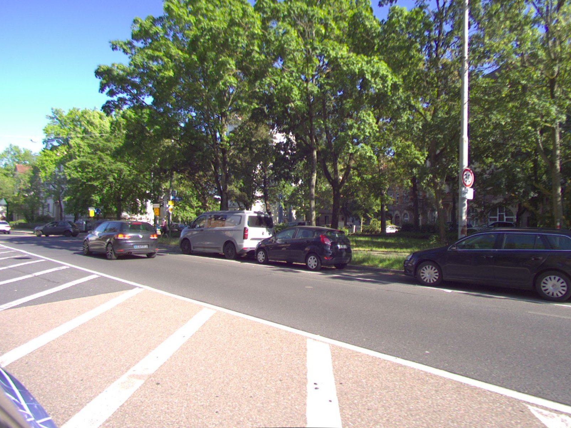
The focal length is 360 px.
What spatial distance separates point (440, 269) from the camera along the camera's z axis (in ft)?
28.5

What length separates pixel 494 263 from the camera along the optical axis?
7803 millimetres

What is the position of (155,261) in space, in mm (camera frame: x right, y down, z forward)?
(-4600, 1628, 12732)

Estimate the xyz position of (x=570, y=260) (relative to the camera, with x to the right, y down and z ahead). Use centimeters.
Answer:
(580, 92, 709)

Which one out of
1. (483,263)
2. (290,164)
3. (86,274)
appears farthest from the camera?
(290,164)

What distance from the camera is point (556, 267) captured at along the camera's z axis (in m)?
7.03

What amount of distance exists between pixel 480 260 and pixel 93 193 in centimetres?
4230

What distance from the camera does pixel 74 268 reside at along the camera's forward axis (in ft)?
34.2

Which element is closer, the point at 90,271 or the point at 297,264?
the point at 90,271

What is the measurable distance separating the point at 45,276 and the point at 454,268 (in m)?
9.93

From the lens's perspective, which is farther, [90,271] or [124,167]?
[124,167]

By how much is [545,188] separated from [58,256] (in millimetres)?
18696

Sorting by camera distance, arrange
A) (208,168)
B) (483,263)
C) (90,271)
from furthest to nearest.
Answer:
(208,168) > (90,271) > (483,263)

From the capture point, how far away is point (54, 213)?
236 feet

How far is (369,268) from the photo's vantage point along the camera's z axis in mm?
11748

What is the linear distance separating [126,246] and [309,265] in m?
6.51

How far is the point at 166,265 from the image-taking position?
11.2m

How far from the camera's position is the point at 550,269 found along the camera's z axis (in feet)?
23.5

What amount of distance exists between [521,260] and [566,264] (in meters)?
0.81

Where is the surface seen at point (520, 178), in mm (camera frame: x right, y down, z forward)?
(10139, -1487, 15011)

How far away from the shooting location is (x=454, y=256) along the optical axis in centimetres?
839

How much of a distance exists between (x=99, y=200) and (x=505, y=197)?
157 feet
